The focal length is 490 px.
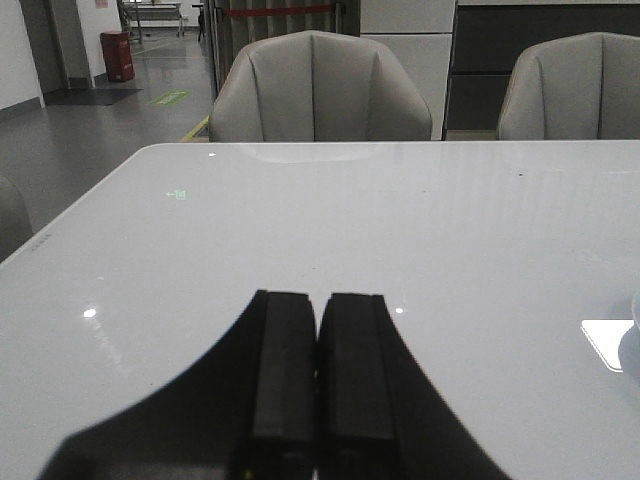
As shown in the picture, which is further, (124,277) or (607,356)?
(124,277)

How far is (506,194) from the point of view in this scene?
66.5cm

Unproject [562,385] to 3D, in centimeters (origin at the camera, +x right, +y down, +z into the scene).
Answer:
(16.7, 11.6, 34.2)

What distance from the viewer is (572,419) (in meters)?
0.315

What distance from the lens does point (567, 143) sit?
2.871ft

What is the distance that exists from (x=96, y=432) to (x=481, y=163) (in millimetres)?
783

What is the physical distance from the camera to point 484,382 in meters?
0.346

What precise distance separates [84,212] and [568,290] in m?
0.563

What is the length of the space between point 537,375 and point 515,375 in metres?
0.015

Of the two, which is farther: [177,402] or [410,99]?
[410,99]

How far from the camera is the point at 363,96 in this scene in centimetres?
113.1

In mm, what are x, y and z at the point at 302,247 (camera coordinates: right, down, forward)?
(-20, 33, 537)

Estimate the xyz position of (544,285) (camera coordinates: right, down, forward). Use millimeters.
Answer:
(207, 63, 458)

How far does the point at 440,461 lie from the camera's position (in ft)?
0.218

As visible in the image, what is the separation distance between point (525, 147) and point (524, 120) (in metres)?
0.167

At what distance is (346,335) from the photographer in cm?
9.4

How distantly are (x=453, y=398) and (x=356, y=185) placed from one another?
0.414 m

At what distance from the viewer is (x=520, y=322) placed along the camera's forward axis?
0.408 meters

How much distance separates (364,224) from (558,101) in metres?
0.672

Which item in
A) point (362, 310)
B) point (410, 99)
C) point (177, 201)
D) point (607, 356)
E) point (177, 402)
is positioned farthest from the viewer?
point (410, 99)

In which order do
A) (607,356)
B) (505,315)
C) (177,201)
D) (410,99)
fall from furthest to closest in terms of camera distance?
(410,99) > (177,201) > (505,315) > (607,356)

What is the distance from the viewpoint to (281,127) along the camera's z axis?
1.140 m

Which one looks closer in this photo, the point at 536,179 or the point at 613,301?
the point at 613,301
